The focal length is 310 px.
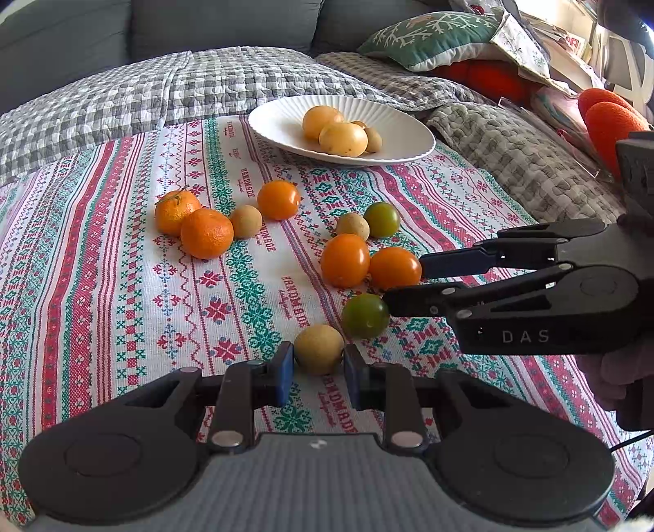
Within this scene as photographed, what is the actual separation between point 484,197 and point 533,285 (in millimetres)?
240

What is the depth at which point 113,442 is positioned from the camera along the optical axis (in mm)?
48

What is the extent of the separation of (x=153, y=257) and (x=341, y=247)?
13.5 cm

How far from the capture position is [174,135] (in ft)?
1.105

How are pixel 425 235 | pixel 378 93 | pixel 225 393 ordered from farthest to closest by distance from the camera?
pixel 378 93, pixel 425 235, pixel 225 393

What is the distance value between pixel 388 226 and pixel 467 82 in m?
0.572

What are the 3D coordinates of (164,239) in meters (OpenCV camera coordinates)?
(-0.121, -0.032, 0.217)

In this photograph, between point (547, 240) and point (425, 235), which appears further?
point (425, 235)

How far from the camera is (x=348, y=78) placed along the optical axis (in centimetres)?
44.1

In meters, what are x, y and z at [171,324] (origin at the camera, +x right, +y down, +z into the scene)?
(-0.089, 0.027, 0.170)

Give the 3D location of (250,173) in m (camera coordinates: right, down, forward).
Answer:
(-0.066, -0.103, 0.279)

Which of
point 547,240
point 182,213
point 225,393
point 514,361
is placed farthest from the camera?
point 182,213

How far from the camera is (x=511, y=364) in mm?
170

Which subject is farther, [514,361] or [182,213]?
[182,213]

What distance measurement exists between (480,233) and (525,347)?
0.626 ft

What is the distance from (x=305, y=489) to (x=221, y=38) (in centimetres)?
96.1

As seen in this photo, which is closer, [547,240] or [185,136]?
[547,240]

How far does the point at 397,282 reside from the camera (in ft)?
0.633

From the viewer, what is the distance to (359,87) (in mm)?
417

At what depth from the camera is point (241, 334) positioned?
176mm

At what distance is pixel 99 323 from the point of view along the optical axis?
0.159 metres

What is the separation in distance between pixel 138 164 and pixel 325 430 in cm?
33.1

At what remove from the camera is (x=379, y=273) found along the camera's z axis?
0.642 feet
